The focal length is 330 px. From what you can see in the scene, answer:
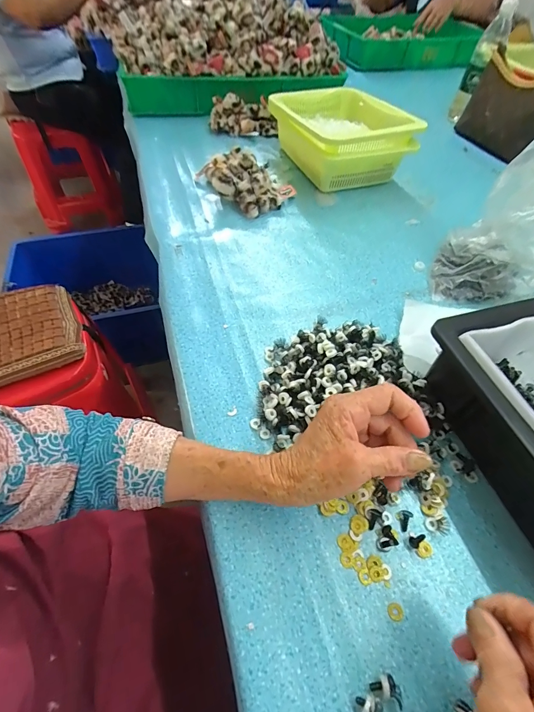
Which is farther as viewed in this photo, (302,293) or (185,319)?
(302,293)

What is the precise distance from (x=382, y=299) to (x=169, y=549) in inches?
16.95

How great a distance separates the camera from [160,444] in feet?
0.95

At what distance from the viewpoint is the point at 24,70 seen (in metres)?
0.97

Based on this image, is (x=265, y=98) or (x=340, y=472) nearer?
(x=340, y=472)

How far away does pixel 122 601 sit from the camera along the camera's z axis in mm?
369

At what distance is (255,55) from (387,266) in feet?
1.92

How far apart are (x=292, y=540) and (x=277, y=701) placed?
101 millimetres

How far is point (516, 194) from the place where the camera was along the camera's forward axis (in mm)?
423

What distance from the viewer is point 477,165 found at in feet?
2.33

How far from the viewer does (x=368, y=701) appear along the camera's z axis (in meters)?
0.23

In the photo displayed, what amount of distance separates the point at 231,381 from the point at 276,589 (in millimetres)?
204

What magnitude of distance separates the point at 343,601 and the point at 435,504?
0.12 meters

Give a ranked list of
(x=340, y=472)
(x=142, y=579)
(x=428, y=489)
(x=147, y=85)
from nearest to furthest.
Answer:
(x=340, y=472)
(x=428, y=489)
(x=142, y=579)
(x=147, y=85)

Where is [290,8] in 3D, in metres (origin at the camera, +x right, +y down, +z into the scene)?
(0.052, -0.775, 0.742)

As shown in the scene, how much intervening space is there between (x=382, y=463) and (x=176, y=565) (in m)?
0.31

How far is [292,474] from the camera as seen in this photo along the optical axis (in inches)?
10.09

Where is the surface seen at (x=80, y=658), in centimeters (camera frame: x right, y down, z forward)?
(-19.0, 30.9, 33.9)

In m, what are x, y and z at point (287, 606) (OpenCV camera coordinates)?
(0.016, 0.201, 0.266)

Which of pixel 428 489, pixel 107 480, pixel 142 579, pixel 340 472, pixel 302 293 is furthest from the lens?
pixel 302 293

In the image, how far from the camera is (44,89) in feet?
3.33

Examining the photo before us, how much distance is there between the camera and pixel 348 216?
1.935ft

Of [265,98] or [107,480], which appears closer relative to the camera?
[107,480]
